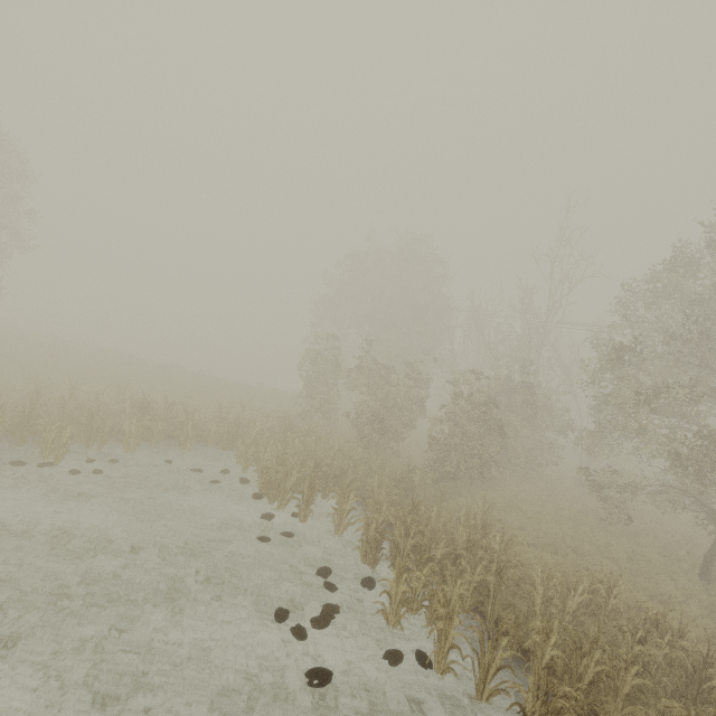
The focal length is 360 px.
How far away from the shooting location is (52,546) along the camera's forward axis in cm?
856

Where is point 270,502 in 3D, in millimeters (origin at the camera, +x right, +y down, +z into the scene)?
(-3064, 5055, 12492)

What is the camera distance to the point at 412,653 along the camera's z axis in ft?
25.8

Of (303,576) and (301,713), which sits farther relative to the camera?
(303,576)

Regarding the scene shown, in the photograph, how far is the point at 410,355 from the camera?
3019 cm

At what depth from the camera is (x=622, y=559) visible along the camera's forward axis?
43.6 ft

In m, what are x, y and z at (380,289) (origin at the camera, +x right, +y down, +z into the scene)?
(2.06, -6.17, 32.12)

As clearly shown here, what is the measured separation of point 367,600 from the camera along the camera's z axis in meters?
9.20

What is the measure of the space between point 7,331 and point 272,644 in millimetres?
34587

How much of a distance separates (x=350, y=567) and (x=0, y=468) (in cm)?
1114

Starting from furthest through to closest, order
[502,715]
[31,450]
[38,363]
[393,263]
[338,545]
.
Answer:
[393,263], [38,363], [31,450], [338,545], [502,715]

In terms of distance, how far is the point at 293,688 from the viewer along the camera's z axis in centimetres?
663

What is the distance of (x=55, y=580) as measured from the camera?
7.70m

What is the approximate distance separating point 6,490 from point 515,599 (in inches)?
564

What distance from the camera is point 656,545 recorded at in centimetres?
1526

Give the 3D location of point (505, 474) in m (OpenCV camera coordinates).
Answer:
(8.33, 6.62, 20.27)

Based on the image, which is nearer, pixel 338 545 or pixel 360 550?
pixel 360 550

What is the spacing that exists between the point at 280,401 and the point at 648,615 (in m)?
21.3

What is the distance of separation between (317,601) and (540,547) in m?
8.88

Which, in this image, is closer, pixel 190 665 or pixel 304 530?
pixel 190 665

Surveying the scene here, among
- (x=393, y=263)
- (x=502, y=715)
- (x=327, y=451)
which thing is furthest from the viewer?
(x=393, y=263)
